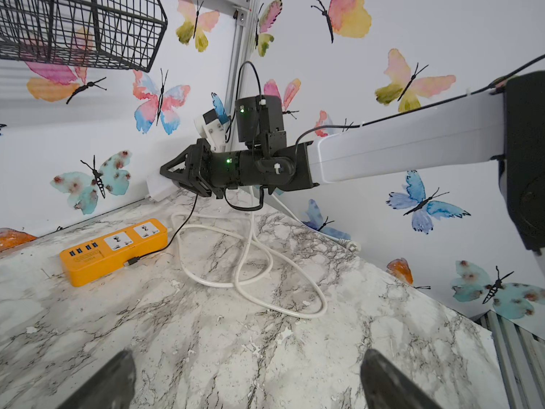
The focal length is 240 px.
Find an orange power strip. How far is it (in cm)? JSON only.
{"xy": [92, 259], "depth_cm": 35.6}
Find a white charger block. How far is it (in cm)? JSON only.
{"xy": [162, 187], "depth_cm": 42.5}
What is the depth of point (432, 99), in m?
0.461
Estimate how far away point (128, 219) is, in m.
0.495
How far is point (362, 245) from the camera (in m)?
0.629
